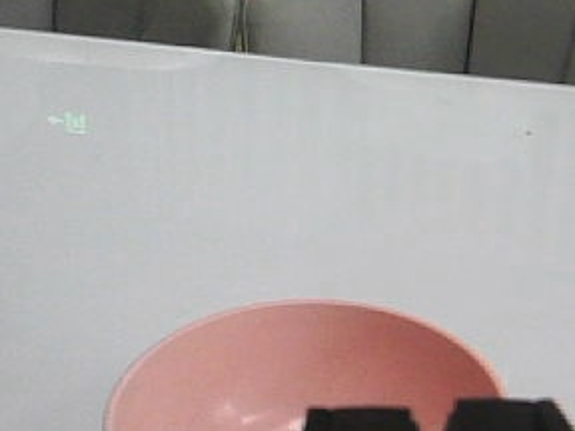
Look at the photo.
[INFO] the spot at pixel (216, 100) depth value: 783 millimeters
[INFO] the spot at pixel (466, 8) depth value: 1107 millimeters
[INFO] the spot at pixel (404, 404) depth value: 392 millimeters
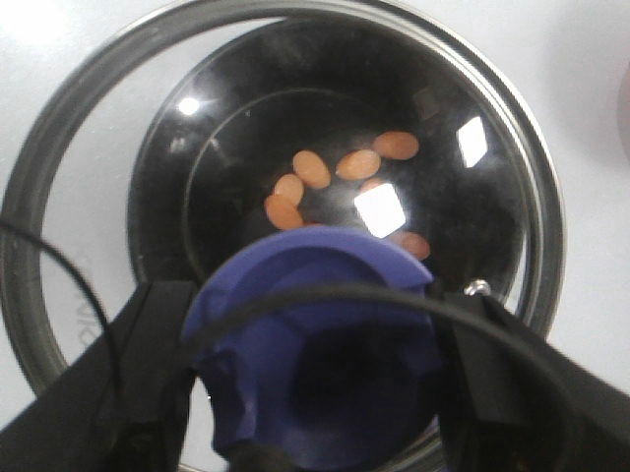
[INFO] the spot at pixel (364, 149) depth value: 283 millimeters
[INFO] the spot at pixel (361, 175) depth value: 284 millimeters
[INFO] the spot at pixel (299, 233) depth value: 93 millimeters
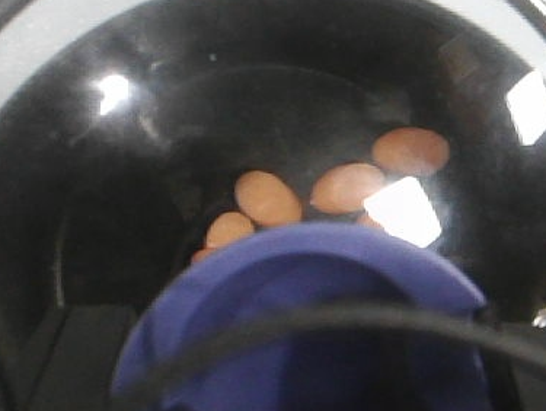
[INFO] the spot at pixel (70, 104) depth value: 223 millimeters
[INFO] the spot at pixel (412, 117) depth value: 246 millimeters
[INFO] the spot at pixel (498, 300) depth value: 235 millimeters
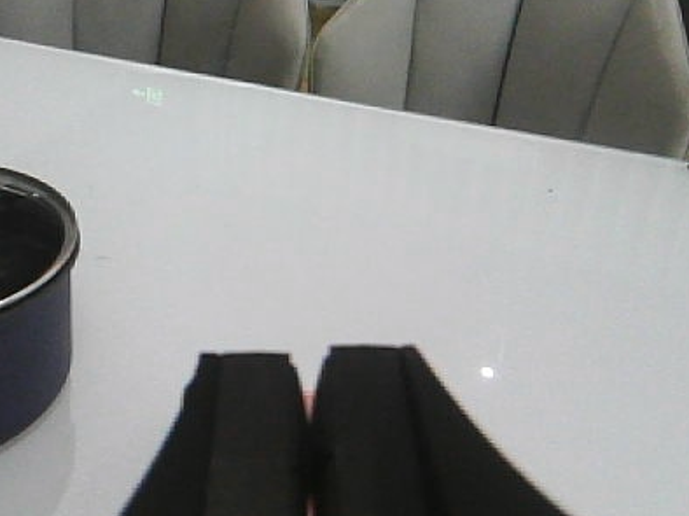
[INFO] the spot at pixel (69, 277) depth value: 443 millimeters
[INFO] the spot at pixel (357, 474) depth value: 102 millimeters
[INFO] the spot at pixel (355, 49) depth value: 1085 millimeters
